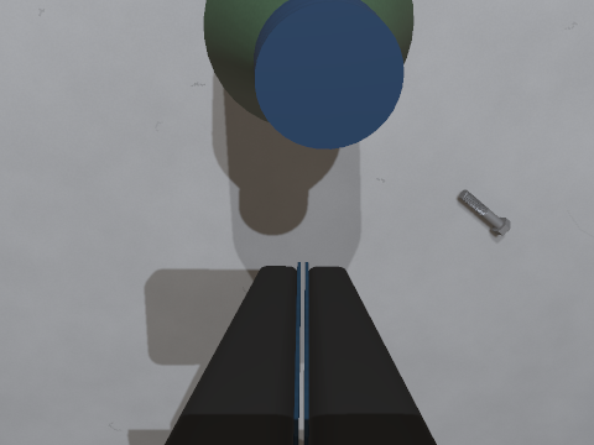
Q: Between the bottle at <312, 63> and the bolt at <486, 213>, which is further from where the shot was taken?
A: bolt
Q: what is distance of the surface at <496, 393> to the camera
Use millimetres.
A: 374
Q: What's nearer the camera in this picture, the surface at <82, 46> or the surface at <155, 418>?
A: surface at <82, 46>
